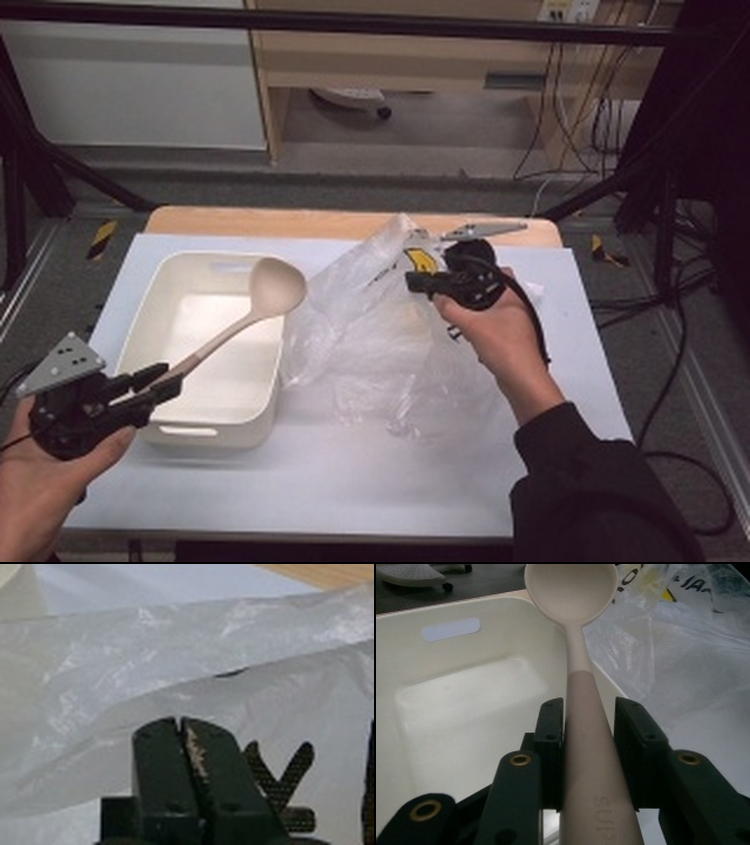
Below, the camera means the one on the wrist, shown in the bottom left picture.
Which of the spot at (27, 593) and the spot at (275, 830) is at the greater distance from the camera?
spot at (27, 593)
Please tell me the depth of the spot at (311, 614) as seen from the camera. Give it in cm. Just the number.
29.9
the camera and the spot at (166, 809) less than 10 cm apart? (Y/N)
Y
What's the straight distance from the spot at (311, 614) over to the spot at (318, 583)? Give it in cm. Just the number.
11.9
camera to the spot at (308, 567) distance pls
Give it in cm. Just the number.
42.0
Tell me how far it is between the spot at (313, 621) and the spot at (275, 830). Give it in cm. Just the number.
23.5
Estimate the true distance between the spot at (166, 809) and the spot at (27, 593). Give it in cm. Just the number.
23.1
